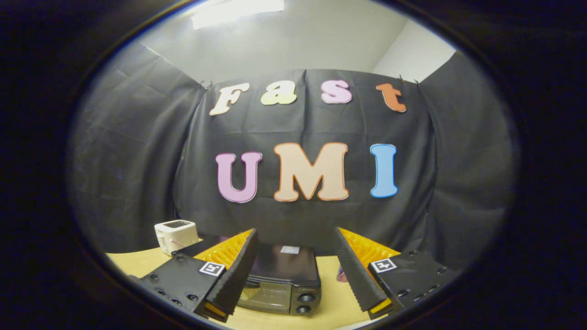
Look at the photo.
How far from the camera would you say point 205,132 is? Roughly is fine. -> About 84 centimetres
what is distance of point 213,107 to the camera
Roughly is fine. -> About 89 centimetres
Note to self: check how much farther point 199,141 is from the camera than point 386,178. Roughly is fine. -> About 21 centimetres
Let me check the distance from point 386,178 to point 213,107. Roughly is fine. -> About 121 centimetres
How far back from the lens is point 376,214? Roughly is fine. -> About 61 centimetres
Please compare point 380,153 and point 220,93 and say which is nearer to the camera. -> Point 380,153
